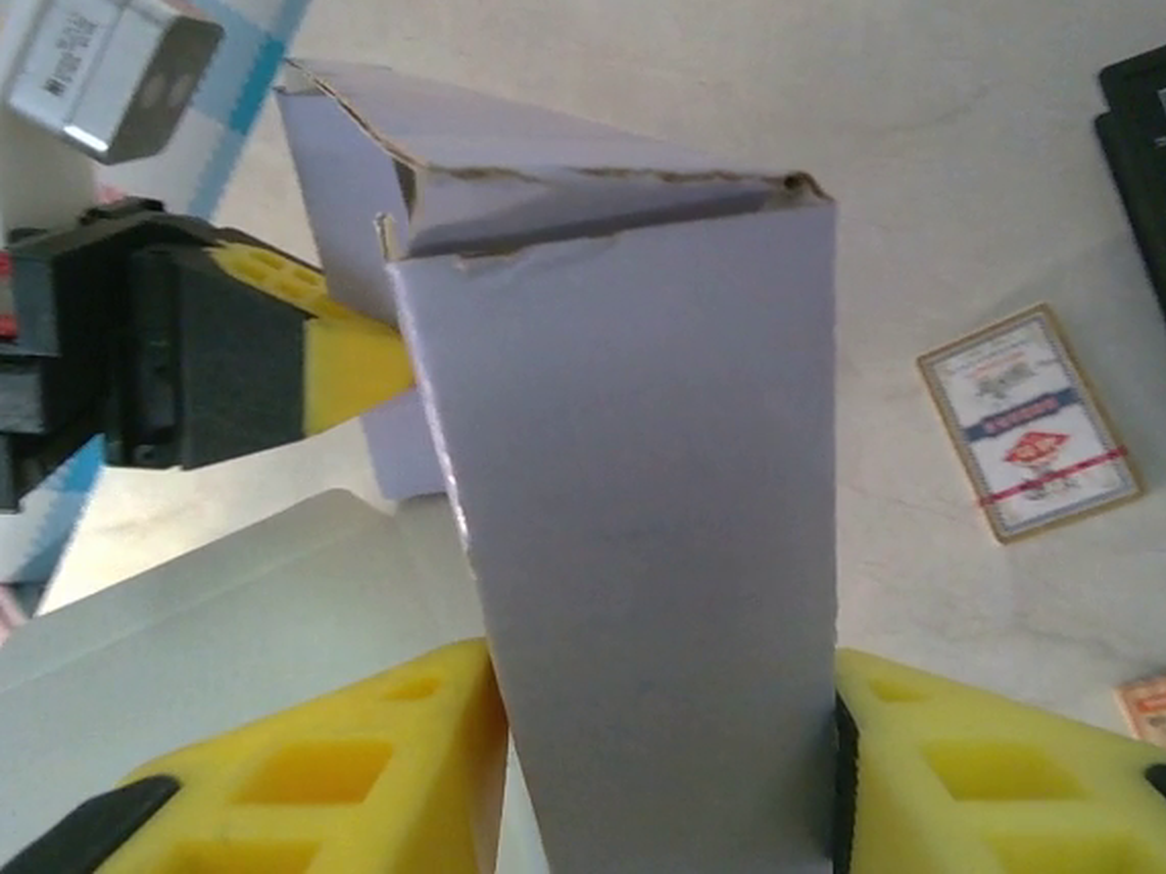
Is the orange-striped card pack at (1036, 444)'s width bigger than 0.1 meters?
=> Nope
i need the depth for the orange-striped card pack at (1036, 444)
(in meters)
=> 0.328 meters
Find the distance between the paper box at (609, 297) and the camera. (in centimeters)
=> 5.7 centimeters
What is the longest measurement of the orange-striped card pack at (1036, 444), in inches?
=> 3.4 inches
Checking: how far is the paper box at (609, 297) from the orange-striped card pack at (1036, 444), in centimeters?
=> 31.8 centimeters
